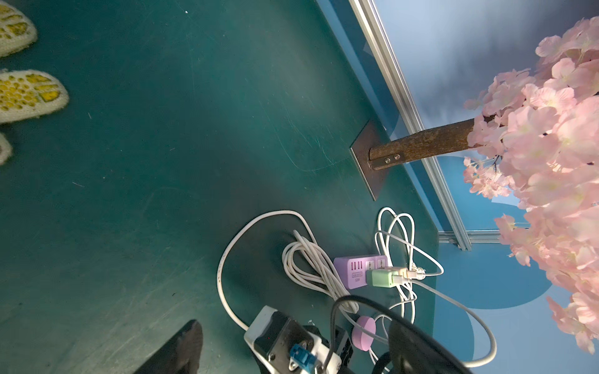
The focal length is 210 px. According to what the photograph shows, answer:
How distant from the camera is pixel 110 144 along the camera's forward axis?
18.2cm

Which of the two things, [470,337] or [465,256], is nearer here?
[470,337]

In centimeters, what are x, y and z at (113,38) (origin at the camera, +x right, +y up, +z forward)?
(-16.5, 14.1, 19.0)

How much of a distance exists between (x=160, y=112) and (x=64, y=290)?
0.527 feet

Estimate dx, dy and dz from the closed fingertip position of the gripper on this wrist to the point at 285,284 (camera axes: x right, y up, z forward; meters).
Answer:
(-0.014, -0.057, 0.204)

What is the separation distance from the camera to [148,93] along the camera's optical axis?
8.04 inches

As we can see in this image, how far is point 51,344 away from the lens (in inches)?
5.93

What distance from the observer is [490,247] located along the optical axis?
753 mm

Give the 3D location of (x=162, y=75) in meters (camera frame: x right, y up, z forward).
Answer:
(-0.136, 0.123, 0.214)

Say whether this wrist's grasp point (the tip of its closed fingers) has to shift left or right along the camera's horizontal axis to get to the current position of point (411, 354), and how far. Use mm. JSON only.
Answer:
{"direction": "right", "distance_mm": 41}

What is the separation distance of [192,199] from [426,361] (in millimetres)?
224

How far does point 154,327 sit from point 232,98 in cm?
24.7

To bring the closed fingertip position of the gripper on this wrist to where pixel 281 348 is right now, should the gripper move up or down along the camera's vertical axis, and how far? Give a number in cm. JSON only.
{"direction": "down", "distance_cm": 6.1}

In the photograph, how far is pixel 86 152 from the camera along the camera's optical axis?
172mm

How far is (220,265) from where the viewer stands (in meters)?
0.24

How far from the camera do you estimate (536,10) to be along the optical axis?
13.42 inches

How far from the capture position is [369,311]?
1.444 feet

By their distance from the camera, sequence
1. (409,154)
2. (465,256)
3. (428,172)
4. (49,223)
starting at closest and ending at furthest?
(49,223), (409,154), (428,172), (465,256)

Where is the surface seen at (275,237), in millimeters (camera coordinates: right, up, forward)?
(-29, -46, 293)

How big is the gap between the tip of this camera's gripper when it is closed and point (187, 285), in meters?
0.16

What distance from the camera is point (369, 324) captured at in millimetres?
398

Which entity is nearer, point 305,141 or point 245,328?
point 245,328

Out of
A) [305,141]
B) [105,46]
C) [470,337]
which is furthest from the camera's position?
[470,337]

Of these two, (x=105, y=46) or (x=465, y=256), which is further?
(x=465, y=256)

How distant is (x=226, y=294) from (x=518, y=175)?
347 mm

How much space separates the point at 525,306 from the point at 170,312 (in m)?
0.95

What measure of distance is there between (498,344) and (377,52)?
0.83 m
